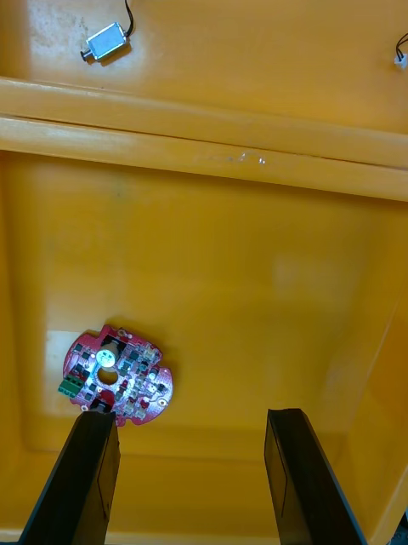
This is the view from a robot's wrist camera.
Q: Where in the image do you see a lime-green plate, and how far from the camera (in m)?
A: lime-green plate not found
Q: Calculate the distance from pixel x=99, y=92 to pixel x=319, y=262. Measure in m. Number only.
A: 0.185
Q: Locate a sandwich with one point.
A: no sandwich visible
Q: board visible?
A: yes
